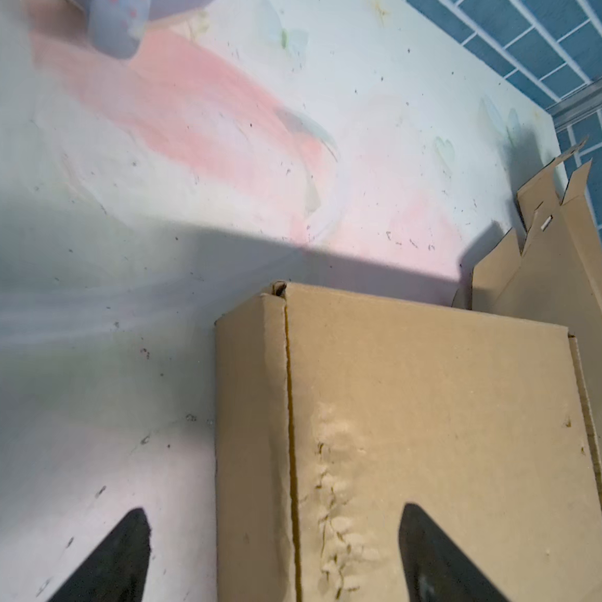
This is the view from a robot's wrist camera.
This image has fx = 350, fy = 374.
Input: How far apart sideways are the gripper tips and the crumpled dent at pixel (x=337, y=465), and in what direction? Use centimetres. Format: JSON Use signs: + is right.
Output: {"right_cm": 2.6}
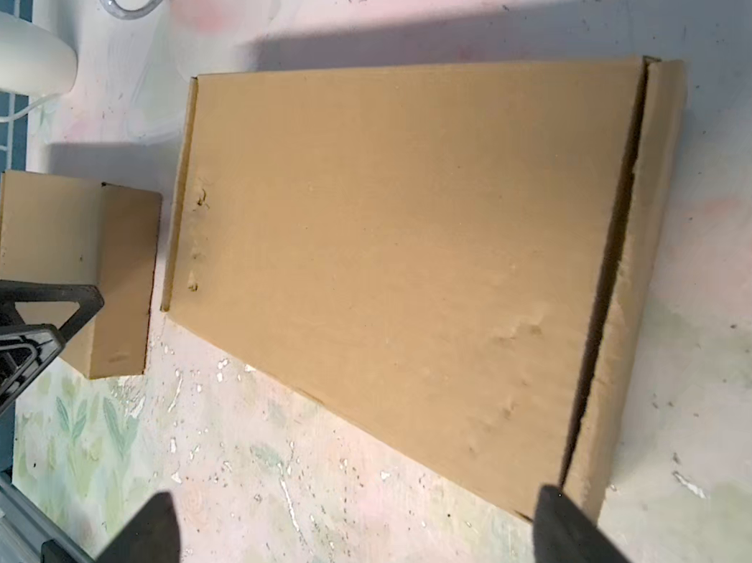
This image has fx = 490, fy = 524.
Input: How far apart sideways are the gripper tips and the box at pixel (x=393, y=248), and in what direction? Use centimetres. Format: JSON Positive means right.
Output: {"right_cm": 2.3}
